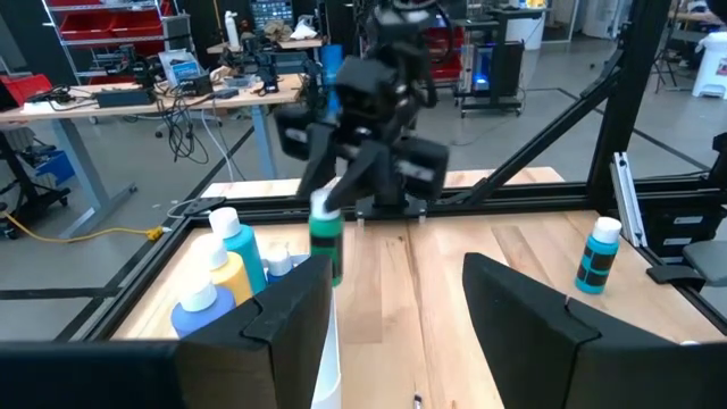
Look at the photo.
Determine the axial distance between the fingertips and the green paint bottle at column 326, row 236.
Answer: 21.2 cm
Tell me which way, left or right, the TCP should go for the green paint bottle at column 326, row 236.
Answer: left
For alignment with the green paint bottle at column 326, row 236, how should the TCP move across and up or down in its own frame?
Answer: 4.8 cm left / 8.5 cm down
